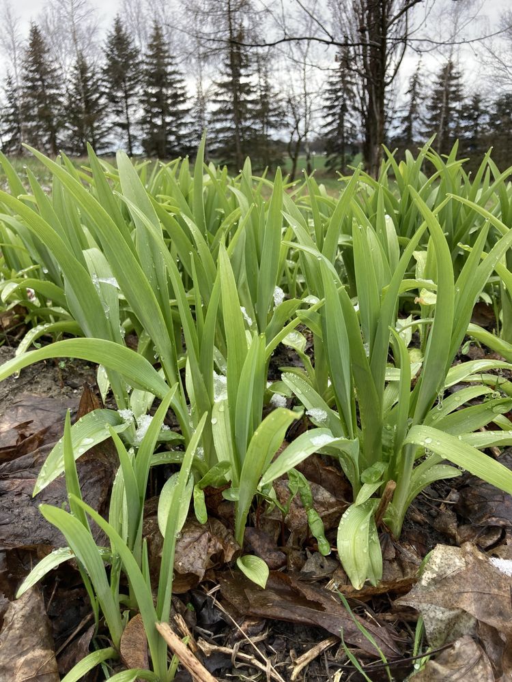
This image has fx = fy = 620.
Prompt: What's the depth to the dry brown leaf at pixel 302,608? No need to be exact.
Response: Depth: 14 inches.

Prompt: What's the range from the camera to the small stick at pixel 384,501? No need to be exact.
Response: Looks like 15 inches.

